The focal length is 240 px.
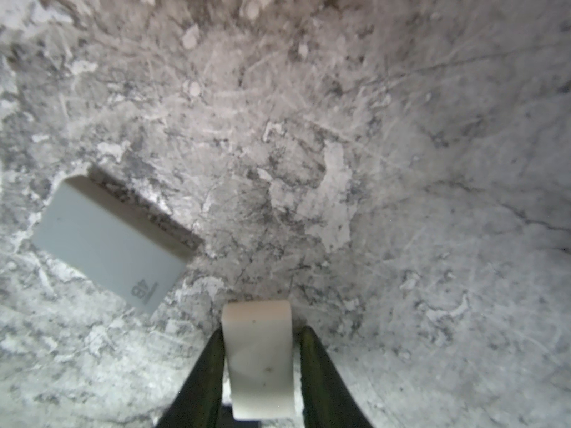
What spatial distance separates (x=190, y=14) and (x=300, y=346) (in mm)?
115

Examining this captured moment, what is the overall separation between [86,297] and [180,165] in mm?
63

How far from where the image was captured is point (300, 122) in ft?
0.253

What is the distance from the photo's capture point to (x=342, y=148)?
0.264 ft

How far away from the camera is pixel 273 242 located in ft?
0.286

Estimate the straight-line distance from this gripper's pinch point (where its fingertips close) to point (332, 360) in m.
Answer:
0.030

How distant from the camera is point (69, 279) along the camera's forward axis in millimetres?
84

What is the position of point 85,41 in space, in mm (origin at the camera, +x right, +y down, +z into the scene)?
(-60, -48, 65)

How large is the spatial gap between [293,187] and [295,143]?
13 millimetres

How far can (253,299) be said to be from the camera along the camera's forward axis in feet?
0.305

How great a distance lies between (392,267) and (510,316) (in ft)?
0.173

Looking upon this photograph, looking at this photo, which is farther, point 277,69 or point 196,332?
point 196,332

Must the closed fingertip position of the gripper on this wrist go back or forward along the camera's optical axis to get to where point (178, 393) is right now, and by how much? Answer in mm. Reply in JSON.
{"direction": "back", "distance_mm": 33}

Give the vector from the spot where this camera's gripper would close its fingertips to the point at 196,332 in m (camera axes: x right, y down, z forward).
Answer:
(-0.027, -0.004, -0.001)

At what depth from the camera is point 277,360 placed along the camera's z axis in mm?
88

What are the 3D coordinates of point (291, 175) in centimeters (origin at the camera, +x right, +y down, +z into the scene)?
(0.2, -1.2, 8.1)

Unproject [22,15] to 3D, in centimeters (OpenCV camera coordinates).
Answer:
(-7.7, -5.4, 6.2)

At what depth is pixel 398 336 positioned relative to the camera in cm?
10.3

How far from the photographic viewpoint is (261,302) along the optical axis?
0.301 feet

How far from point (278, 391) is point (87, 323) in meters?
0.079

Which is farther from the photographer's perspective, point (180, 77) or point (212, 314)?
point (212, 314)

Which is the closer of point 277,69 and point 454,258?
point 277,69

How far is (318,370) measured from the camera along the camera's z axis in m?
0.074

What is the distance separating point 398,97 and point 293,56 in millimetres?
35

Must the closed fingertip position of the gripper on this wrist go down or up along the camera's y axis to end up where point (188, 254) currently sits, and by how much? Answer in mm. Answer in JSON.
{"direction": "up", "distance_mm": 35}
